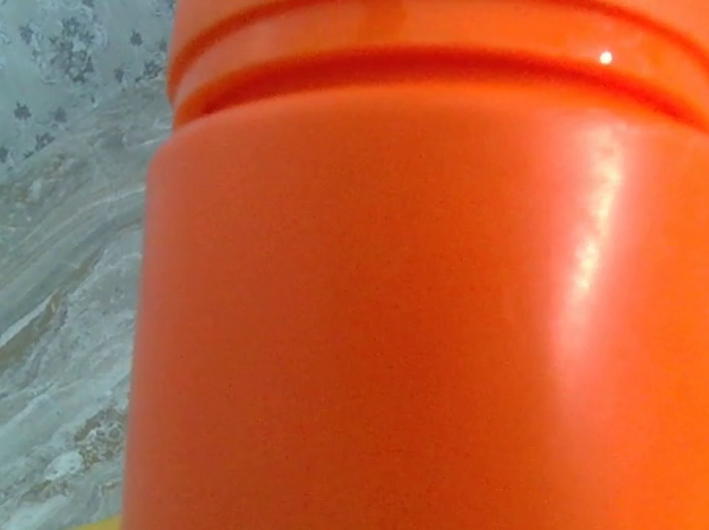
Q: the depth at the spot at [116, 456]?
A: roughly 12.2in
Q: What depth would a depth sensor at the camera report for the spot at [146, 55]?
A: roughly 21.5in
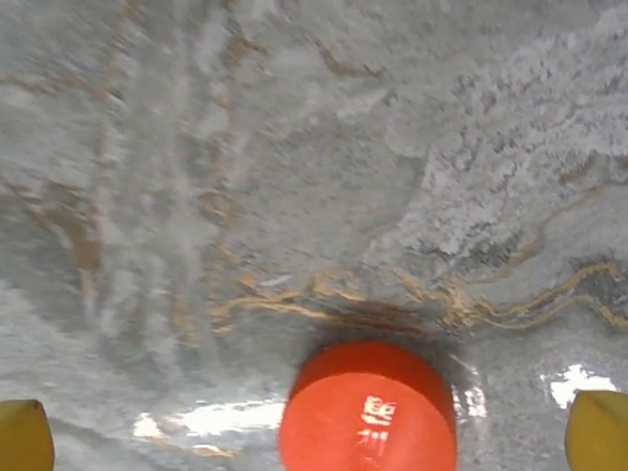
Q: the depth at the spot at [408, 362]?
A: roughly 6.5in
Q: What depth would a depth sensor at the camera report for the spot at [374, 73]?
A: roughly 5.9in
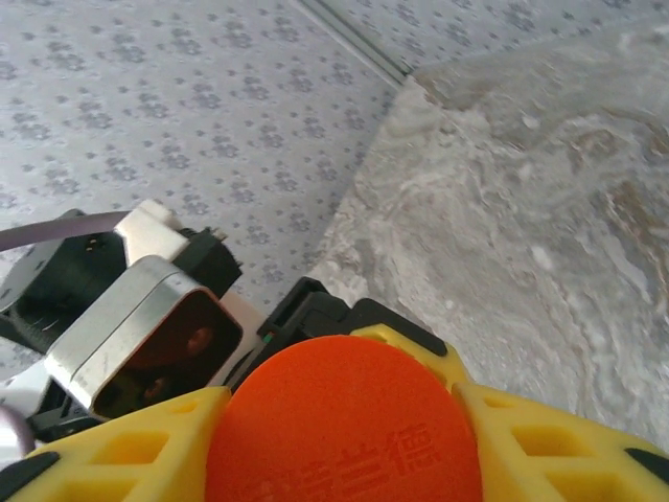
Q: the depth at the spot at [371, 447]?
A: roughly 2.9in
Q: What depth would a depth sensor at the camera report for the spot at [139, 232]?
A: roughly 5.5in
